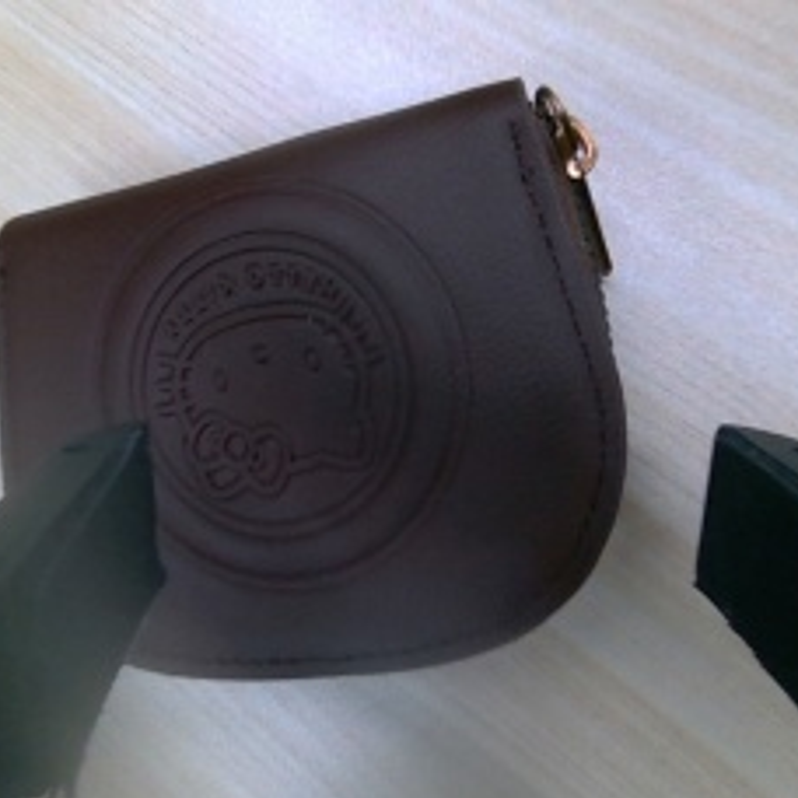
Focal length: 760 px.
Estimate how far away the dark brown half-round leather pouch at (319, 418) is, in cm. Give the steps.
Real size ≈ 8.5 cm
Endpoints: (247, 156), (387, 665)
Size in pixels = √((387 − 247)² + (665 − 156)²) = 528 px
Distance = focal length × real size / size in pixels = 760 × 8.5 / 528 = 12.2 cm
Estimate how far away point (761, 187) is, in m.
0.130
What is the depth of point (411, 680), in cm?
15.0
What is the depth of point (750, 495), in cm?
8.4
